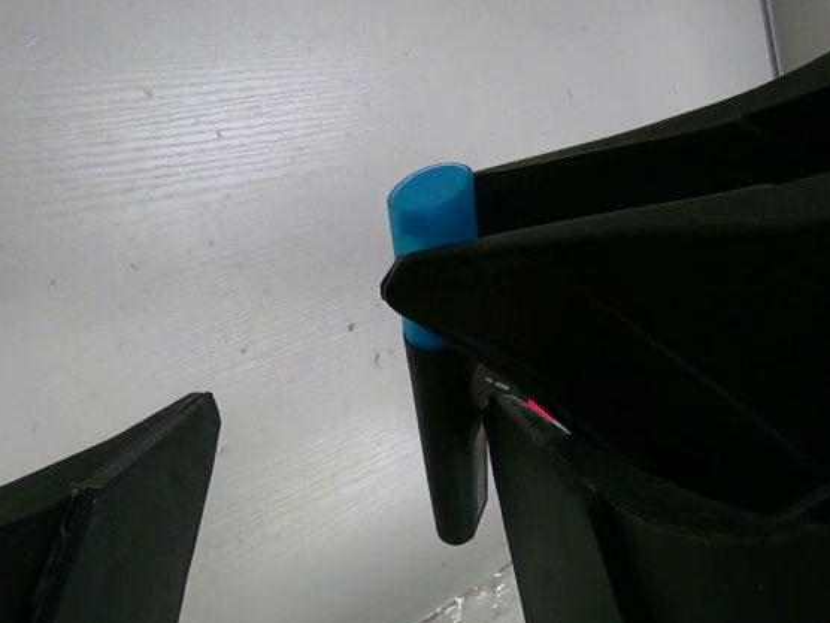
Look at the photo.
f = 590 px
the blue-capped black marker side relative to gripper (left/right)	Right
the blue-capped black marker depth value	11 centimetres
